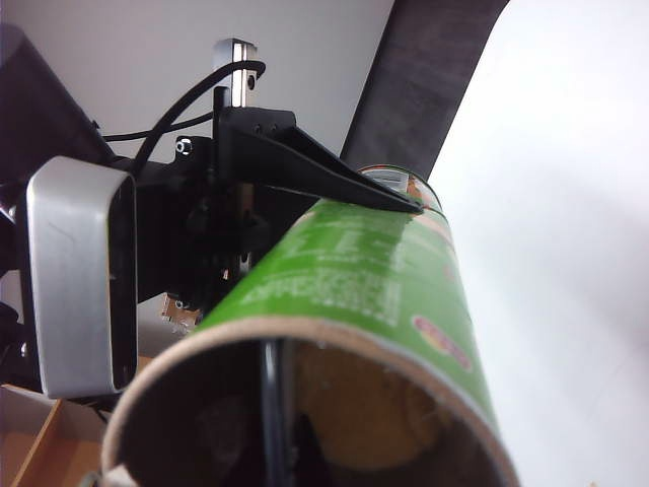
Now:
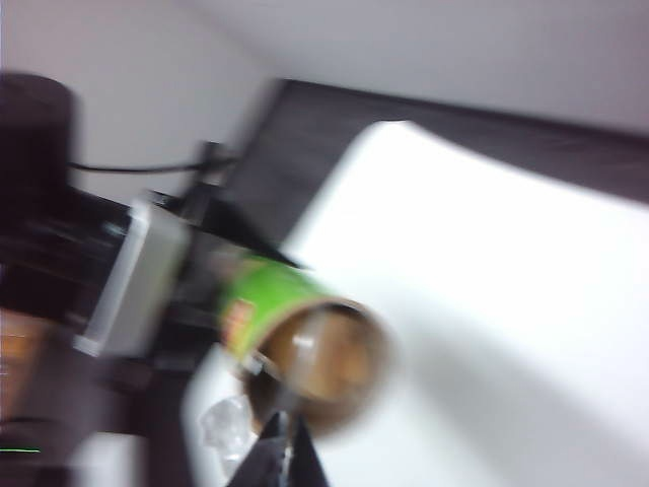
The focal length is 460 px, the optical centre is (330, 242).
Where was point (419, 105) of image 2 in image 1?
out of view
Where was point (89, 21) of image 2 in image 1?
out of view
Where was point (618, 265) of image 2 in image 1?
out of view
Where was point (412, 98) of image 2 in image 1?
out of view
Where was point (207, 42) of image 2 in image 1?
out of view
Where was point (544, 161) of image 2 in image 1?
out of view
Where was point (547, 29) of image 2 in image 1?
out of view
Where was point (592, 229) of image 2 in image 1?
out of view
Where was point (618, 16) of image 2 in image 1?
out of view
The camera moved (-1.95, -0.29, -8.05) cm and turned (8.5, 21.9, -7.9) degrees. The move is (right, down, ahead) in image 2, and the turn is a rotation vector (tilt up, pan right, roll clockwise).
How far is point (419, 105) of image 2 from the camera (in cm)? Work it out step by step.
In image 1: out of view, so can't triangulate
Estimated depth: about 174.8 cm
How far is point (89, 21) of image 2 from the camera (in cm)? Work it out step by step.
In image 1: out of view, so can't triangulate
Estimated depth: about 213.8 cm
